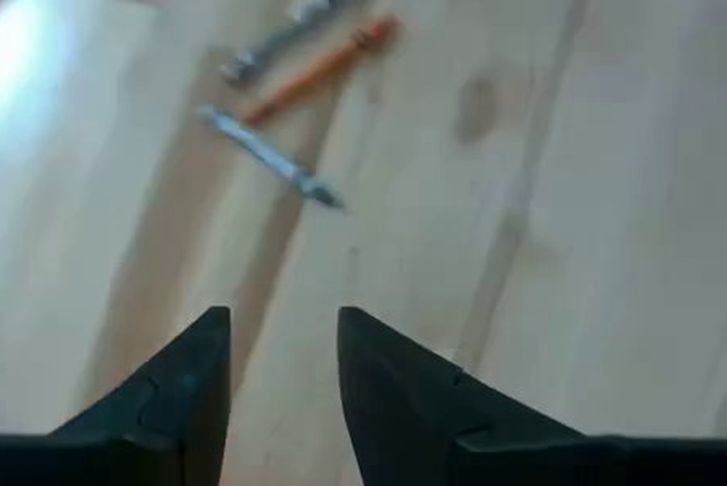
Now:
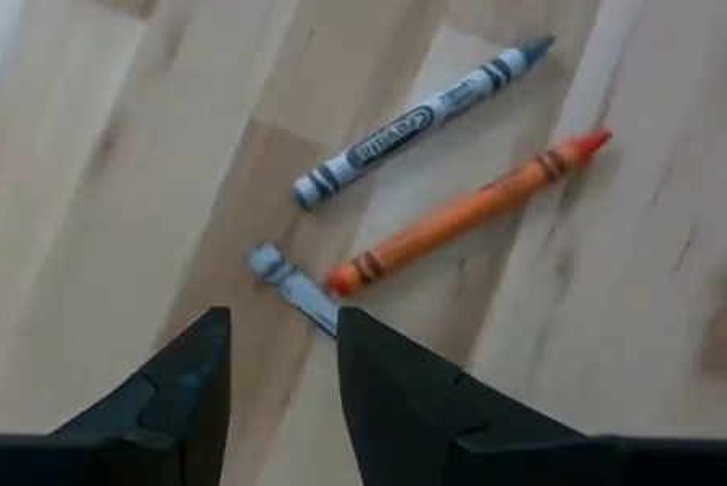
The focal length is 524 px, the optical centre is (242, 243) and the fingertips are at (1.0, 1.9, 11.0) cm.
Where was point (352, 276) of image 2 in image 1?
[256, 114]
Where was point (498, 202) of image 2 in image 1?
[331, 64]
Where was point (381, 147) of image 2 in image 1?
[270, 46]
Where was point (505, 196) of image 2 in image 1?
[334, 60]
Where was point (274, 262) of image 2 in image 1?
[211, 111]
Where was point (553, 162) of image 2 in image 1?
[362, 36]
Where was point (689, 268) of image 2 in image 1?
[449, 87]
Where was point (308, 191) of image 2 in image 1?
[228, 71]
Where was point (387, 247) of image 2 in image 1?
[274, 96]
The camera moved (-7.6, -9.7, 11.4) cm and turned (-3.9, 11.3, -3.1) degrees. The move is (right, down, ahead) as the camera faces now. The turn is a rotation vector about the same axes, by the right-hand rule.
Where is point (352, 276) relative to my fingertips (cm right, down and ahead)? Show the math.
Same point in image 1: (256, 114)
Lens distortion: small
Corrected for the turn = (256, 114) rotated by (3.9, -11.3, 3.1) degrees = (159, 72)
Shift in y = 72 - 276 = -204 px
Pixels from centre = 72 - 243 = -171 px
Depth = (focal length · move down - pixels from centre · move ahead) / shift = (524 · (-9.7) - (-171) · 11.4) / (-204) = (-5082.8 - (-1949.4)) / (-204) = -3133.4 / (-204) = 15.4 cm
Right of the camera = (x - centre x) · depth / focal length = (352 - 242) · 15.4 / 524 = 3.2 cm
Down from the camera = (y - centre y) · depth / focal length = (276 - 243) · 15.4 / 524 = 1.0 cm
Offset = (right, down, depth) - fingertips = (3.2, 1.0, 15.4) - (1.0, 1.9, 11.0) = (2.2, -0.9, 4.4) cm
Would closing now pinch that exact spot? no
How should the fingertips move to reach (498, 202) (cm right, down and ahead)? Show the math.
Same point in image 1: (331, 64)
Lens distortion: small
Corrected for the turn = (331, 64) rotated by (3.9, -11.3, 3.1) degrees = (238, 29)
Shift in x = 238 - 498 = -260 px
Pixels from centre = 238 - 242 = -4 px
Depth = (focal length · move right - pixels from centre · move ahead) / shift = (524 · (-7.6) - (-4) · 11.4) / (-260) = (-3982.4 - (-45.6)) / (-260) = -3936.8 / (-260) = 15.1 cm
Right of the camera = (x - centre x) · depth / focal length = (498 - 242) · 15.1 / 524 = 7.4 cm
Down from the camera = (y - centre y) · depth / focal length = (202 - 243) · 15.1 / 524 = -1.2 cm
Offset = (right, down, depth) - fingertips = (7.4, -1.2, 15.1) - (1.0, 1.9, 11.0) = (6.4, -3.1, 4.1) cm
Would closing now pinch that exact spot? no
